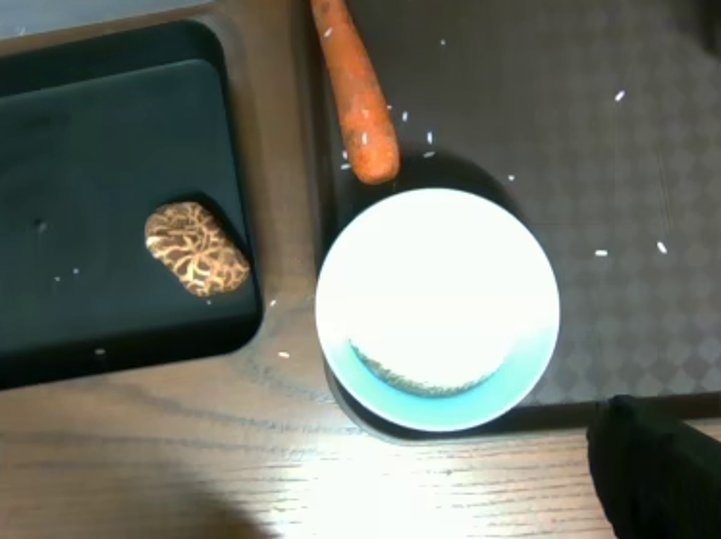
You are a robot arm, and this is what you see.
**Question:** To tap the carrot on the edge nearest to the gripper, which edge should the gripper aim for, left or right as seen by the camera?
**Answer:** left

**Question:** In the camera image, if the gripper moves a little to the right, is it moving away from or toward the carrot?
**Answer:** toward

